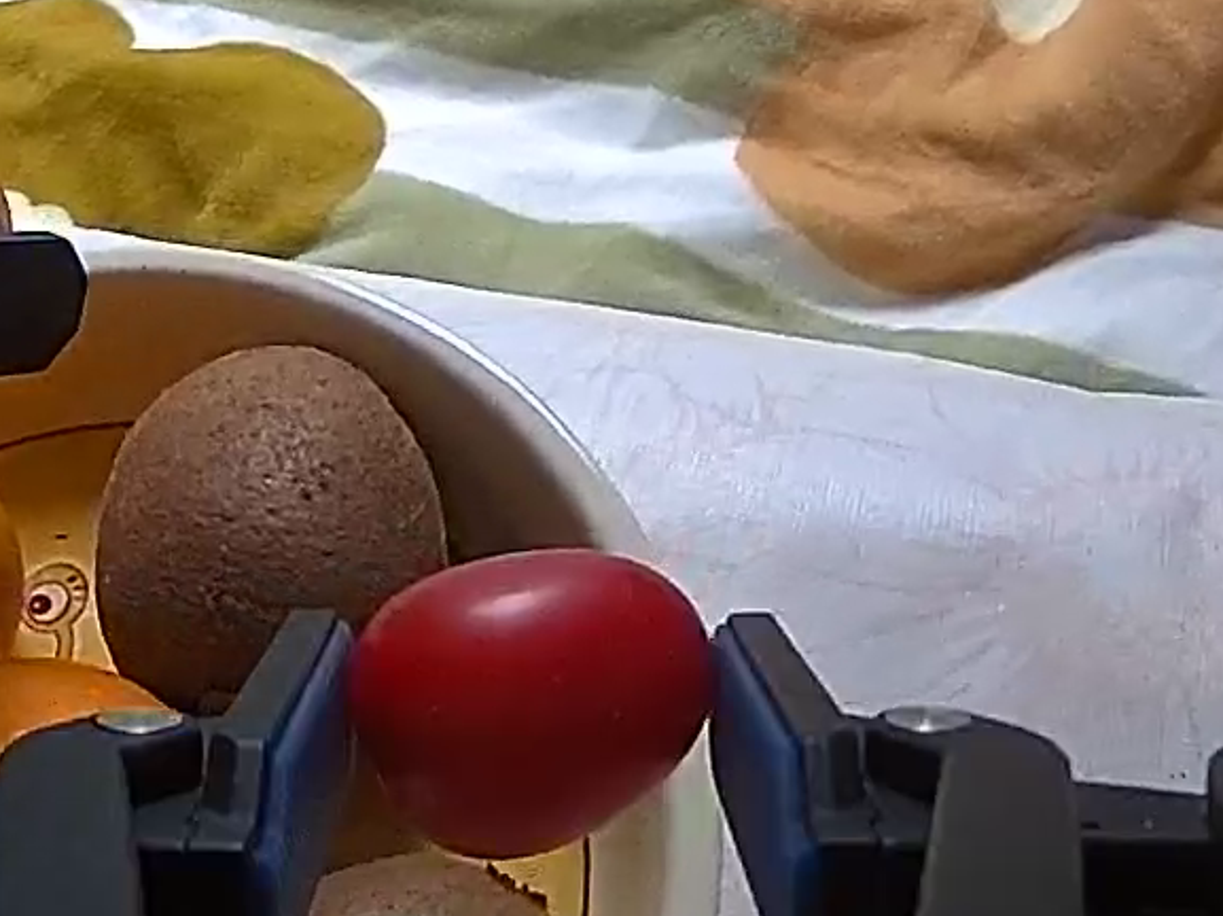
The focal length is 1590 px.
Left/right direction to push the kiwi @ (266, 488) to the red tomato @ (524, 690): right.
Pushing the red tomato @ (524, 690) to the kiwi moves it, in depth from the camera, farther
